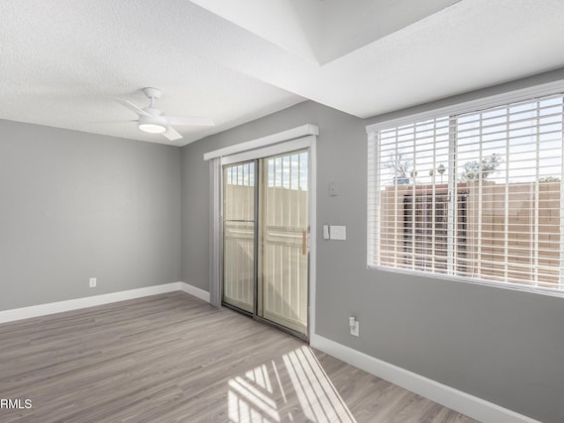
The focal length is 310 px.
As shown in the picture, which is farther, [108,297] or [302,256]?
[108,297]

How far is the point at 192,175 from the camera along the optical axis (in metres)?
4.93

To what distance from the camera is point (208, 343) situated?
3.13m

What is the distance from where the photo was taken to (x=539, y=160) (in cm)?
185

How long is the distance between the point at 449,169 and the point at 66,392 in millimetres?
3257

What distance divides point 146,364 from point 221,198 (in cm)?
229

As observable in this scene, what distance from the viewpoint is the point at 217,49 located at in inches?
63.2

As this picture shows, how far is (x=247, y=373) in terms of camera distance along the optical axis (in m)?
2.55

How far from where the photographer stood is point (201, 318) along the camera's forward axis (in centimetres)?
385

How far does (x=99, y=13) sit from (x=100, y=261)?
12.2 ft

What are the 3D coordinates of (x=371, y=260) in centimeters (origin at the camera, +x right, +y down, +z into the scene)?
(76, 41, 262)

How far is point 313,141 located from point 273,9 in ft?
5.07

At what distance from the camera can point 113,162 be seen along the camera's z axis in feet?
14.8

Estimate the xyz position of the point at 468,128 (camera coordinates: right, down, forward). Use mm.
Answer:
(1269, -568, 2104)

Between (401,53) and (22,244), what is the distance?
4622mm

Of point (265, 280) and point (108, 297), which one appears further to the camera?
point (108, 297)

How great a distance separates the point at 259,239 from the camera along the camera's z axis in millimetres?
3792

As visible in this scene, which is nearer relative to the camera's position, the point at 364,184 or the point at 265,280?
the point at 364,184

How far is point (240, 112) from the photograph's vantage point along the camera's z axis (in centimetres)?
346

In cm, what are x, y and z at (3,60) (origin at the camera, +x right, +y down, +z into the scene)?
(-205, -111, 223)

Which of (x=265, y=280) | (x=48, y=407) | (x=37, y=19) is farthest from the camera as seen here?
(x=265, y=280)

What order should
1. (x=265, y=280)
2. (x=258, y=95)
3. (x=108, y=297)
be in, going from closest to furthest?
(x=258, y=95) → (x=265, y=280) → (x=108, y=297)

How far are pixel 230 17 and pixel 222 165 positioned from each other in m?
3.06
